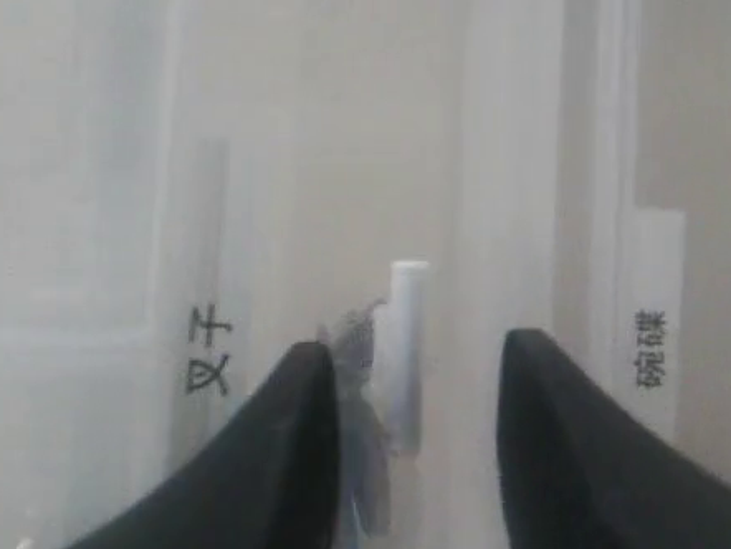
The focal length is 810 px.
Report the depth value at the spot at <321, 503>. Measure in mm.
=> 106
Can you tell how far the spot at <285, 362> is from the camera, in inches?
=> 4.4
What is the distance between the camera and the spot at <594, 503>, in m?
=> 0.075
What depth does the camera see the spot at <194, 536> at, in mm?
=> 70
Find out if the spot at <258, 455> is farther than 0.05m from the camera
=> yes
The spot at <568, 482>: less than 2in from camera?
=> no
